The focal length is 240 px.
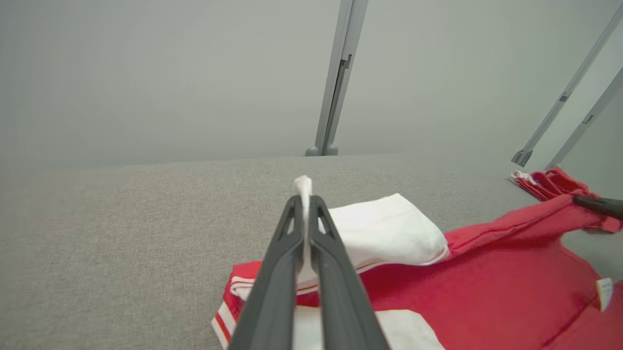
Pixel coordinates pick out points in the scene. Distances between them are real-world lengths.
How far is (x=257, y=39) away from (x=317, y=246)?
0.584 m

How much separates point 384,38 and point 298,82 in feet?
0.840

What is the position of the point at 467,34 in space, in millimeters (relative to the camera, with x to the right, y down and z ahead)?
(454, -443, 672)

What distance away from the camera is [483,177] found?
45.7 centimetres

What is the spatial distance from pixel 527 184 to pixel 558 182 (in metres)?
0.055

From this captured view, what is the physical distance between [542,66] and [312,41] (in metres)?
0.879

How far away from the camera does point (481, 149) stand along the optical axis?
1.003 meters

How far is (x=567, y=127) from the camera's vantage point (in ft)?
3.153

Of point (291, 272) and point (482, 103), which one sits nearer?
point (291, 272)

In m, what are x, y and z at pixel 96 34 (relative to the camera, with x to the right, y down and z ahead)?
(-0.413, -0.292, 0.431)

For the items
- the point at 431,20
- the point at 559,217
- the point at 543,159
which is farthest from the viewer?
the point at 543,159

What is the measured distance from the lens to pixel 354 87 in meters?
0.677

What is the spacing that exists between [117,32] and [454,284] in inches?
27.07

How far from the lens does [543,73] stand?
2.759ft

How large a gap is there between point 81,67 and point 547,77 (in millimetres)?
1430

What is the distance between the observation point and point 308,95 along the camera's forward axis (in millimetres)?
645

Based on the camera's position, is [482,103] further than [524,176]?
Yes

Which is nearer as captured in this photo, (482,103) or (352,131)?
(352,131)

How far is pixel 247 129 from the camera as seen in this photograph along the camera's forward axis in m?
0.646

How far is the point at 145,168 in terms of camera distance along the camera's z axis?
337 millimetres

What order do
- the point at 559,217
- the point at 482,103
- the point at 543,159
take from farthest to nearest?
the point at 543,159 → the point at 482,103 → the point at 559,217

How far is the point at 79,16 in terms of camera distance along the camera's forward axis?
407 mm

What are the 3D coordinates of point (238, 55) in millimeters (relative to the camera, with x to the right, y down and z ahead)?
(-167, -297, 535)
